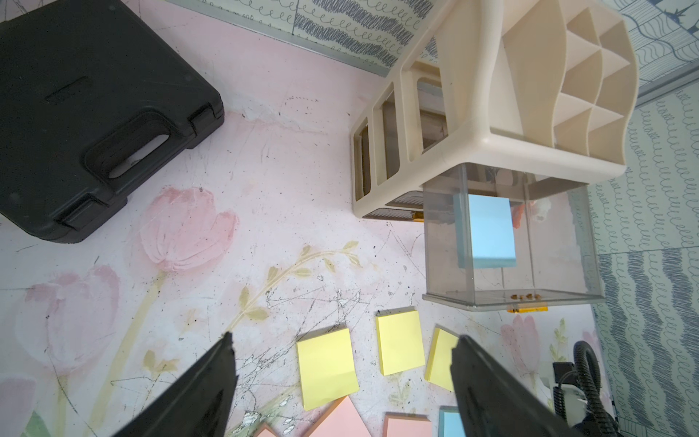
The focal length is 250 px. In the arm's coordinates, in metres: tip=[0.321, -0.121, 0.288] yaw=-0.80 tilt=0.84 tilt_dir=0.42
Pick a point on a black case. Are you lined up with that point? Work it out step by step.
Black case: at (98, 87)
Where the gripper would land if lowered straight down: (273, 311)
Gap right in the picture ≈ -0.211 m
Gap up in the picture ≈ 0.222 m
Picture right, in the arm's axes = (cos(yaw), sin(yaw)) = (cos(-0.80), sin(-0.80)) = (0.697, -0.717)
Picture up, in the arm's axes = (-sin(yaw), cos(yaw)) = (0.717, 0.697)
Move = gap right × picture right + gap up × picture up = -0.211 × (0.697, -0.717) + 0.222 × (0.717, 0.697) = (0.012, 0.306) m
Goal = tip + move = (0.321, -0.121) + (0.012, 0.306) = (0.333, 0.185) m
Length of the move = √(0.012² + 0.306²) = 0.306 m
Lined up (within 0.02 m)? 0.306 ≥ 0.02, so no
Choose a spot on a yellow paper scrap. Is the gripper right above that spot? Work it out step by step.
Yellow paper scrap: at (438, 374)
Where the gripper would land if lowered straight down: (273, 311)
Gap right in the picture ≈ 0.263 m
Gap up in the picture ≈ -0.094 m
Picture right, in the arm's axes = (cos(yaw), sin(yaw)) = (cos(-0.80), sin(-0.80)) = (0.697, -0.717)
Picture up, in the arm's axes = (-sin(yaw), cos(yaw)) = (0.717, 0.697)
Move = gap right × picture right + gap up × picture up = 0.263 × (0.697, -0.717) + (-0.094) × (0.717, 0.697) = (0.116, -0.254) m
Goal = tip + move = (0.321, -0.121) + (0.116, -0.254) = (0.437, -0.375) m
Length of the move = √(0.116² + (-0.254)²) = 0.279 m
Lined up (within 0.02 m)? 0.279 ≥ 0.02, so no
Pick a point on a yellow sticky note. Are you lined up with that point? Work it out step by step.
Yellow sticky note: at (326, 360)
Where the gripper would land if lowered straight down: (273, 311)
Gap right in the picture ≈ 0.075 m
Gap up in the picture ≈ -0.060 m
Picture right, in the arm's axes = (cos(yaw), sin(yaw)) = (cos(-0.80), sin(-0.80)) = (0.697, -0.717)
Picture up, in the arm's axes = (-sin(yaw), cos(yaw)) = (0.717, 0.697)
Move = gap right × picture right + gap up × picture up = 0.075 × (0.697, -0.717) + (-0.060) × (0.717, 0.697) = (0.009, -0.096) m
Goal = tip + move = (0.321, -0.121) + (0.009, -0.096) = (0.330, -0.217) m
Length of the move = √(0.009² + (-0.096)²) = 0.096 m
Lined up (within 0.02 m)? 0.096 ≥ 0.02, so no
